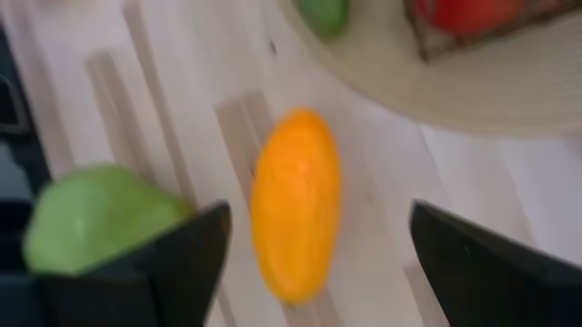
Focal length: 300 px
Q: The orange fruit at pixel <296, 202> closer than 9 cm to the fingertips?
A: Yes.
